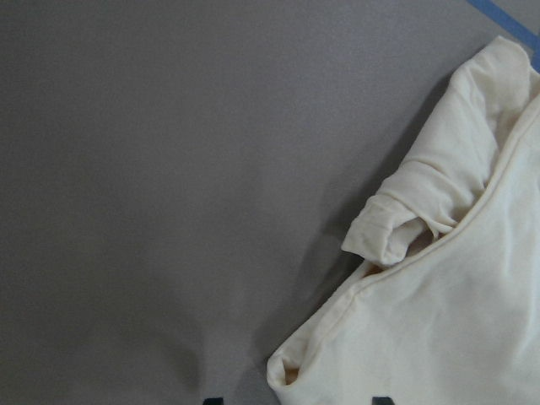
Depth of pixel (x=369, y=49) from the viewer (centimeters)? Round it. 19 centimeters
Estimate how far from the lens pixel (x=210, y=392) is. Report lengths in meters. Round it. 0.16 meters
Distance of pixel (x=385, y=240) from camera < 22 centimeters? Yes
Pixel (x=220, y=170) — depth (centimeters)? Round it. 17 centimeters
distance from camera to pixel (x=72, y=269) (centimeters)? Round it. 15 centimeters
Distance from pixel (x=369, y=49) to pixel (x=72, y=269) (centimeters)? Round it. 17 centimeters
